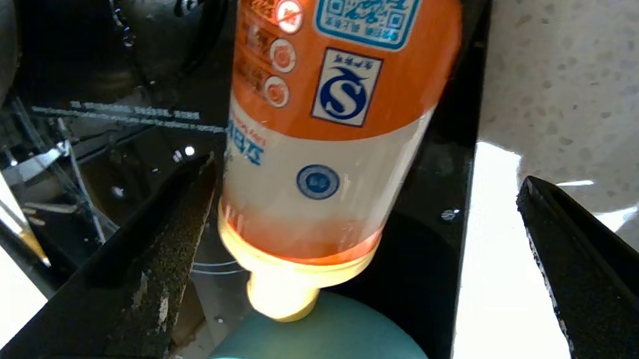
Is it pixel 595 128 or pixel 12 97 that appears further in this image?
pixel 12 97

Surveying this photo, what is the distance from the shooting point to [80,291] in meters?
0.07

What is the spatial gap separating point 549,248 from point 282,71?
0.257 feet

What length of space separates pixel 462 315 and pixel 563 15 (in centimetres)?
12.1

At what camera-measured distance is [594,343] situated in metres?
0.08

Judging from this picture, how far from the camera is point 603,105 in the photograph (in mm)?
114

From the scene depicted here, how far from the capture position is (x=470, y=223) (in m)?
0.15

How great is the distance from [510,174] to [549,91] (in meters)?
0.03

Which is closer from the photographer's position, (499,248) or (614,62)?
(614,62)

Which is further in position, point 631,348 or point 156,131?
point 156,131

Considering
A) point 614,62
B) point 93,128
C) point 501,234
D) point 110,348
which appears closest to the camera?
point 110,348

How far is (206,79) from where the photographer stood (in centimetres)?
16.7

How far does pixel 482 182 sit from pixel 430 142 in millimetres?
23

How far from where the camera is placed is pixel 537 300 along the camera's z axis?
0.500ft

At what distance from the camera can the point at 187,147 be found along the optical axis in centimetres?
18.8

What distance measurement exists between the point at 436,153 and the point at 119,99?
5.78 inches

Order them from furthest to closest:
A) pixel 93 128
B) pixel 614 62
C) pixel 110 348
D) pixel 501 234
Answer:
pixel 93 128
pixel 501 234
pixel 614 62
pixel 110 348

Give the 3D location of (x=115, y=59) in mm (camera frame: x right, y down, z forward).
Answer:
(-90, -53, 182)

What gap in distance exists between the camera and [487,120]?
130 mm

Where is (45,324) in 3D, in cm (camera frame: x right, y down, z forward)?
(-4.5, 2.4, 6.7)

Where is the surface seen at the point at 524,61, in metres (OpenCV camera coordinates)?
(0.060, -0.034, 0.117)

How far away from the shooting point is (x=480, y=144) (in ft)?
0.44

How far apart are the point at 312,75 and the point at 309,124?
12mm
